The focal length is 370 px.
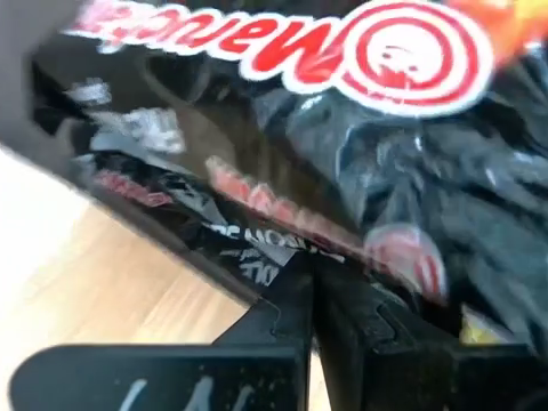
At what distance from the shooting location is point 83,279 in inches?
5.88

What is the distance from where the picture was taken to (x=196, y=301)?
16.6 cm

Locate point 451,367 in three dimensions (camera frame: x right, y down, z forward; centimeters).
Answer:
(1.8, 1.6, 3.6)

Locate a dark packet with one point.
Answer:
(412, 171)

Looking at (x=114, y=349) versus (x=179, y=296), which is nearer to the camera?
(x=114, y=349)

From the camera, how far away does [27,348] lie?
5.56 inches

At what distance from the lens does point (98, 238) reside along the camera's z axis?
0.498ft

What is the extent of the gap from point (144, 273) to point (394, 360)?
0.426 feet

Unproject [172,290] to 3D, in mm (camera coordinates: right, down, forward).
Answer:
(-44, 37, 162)

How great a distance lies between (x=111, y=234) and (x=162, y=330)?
4.7 centimetres

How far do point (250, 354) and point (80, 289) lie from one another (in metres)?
0.139

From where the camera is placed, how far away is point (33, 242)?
0.143 m

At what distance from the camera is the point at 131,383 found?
35 millimetres

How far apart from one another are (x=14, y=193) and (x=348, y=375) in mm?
139

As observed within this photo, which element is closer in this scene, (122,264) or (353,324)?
(353,324)

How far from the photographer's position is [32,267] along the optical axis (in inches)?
5.63

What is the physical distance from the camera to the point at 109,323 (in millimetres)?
152

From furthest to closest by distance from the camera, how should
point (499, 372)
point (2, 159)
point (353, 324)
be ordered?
point (2, 159), point (353, 324), point (499, 372)
